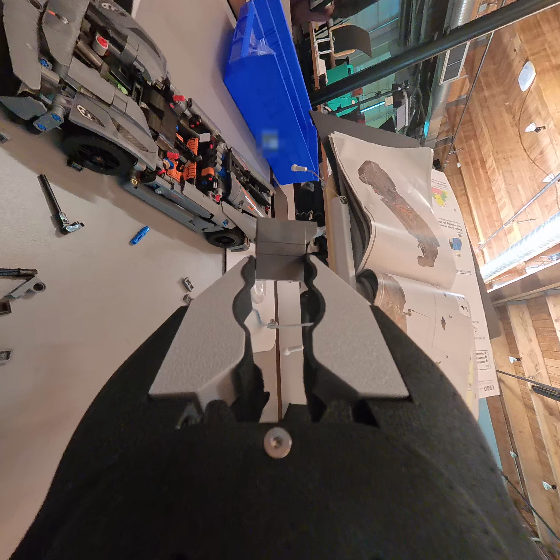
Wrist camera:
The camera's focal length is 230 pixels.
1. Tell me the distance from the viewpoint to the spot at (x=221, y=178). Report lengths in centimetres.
That's 27.0 centimetres.
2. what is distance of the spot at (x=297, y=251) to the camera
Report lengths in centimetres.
The camera is 14.7 centimetres from the spot at (x=297, y=251).
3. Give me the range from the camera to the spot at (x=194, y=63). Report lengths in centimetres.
Depth: 34.7 centimetres.
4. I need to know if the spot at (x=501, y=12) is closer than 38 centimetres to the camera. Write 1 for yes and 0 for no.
0
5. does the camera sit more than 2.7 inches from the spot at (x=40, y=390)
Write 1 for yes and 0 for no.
1
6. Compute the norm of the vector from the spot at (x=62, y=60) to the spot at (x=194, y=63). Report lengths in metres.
I get 0.275 metres.
